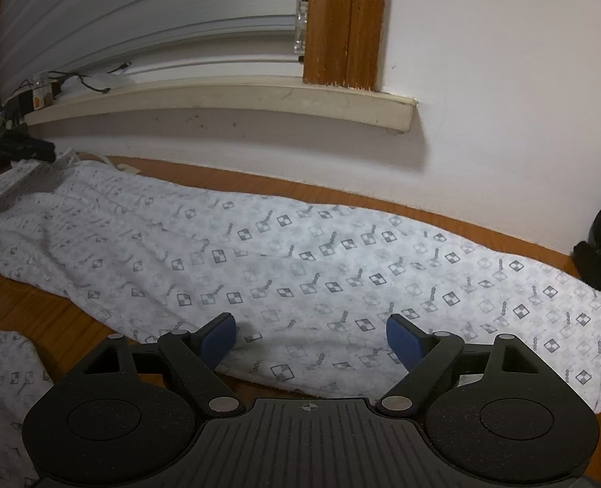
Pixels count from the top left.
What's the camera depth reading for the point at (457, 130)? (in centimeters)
23.8
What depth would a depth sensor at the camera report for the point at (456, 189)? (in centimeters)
27.1
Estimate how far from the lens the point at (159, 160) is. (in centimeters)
38.4
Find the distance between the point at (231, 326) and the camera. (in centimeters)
11.8
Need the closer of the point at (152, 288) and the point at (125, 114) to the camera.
point at (152, 288)
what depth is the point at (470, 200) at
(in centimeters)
27.1
